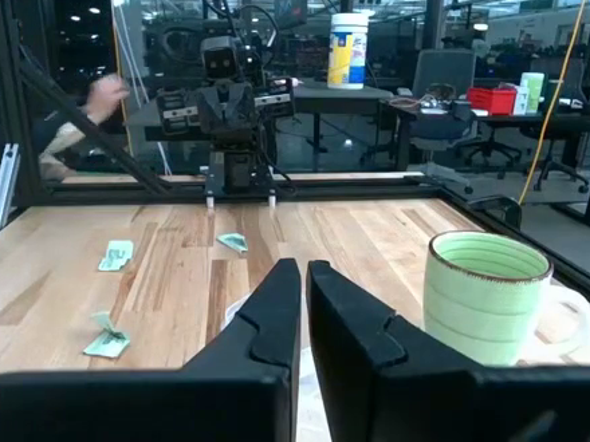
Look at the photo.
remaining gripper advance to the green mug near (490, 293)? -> 16.7 centimetres
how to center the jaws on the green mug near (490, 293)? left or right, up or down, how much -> right by 14.6 centimetres, down by 11.1 centimetres
